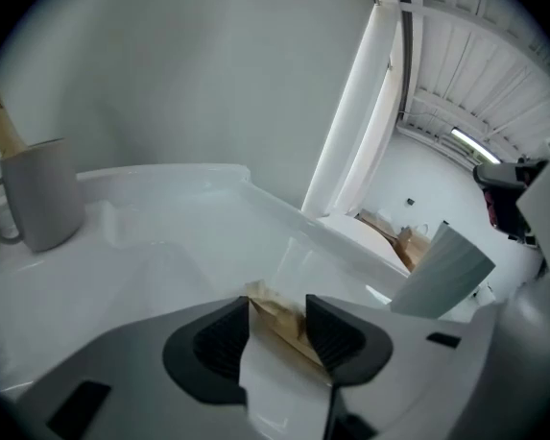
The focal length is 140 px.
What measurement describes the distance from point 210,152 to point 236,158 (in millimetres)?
98

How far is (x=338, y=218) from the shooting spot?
3.853ft

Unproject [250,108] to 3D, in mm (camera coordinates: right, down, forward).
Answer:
(-79, -353, 393)

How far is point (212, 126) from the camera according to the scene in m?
0.344

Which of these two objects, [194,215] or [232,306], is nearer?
[232,306]

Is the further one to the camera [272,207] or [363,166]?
[363,166]

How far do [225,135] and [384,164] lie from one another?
3928 mm

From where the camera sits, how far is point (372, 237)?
3.503 ft

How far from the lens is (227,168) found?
301 mm

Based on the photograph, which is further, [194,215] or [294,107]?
[294,107]

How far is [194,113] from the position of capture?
289 mm

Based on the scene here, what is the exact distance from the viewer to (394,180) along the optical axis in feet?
9.320

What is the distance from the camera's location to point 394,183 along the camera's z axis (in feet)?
9.360

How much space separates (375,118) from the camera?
1.337 m

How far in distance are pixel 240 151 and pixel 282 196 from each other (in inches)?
15.88

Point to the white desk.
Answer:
(172, 262)

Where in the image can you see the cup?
[38, 196]

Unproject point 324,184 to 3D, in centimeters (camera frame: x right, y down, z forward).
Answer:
(35.2, -25.1, 98.2)

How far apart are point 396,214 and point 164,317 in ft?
13.819
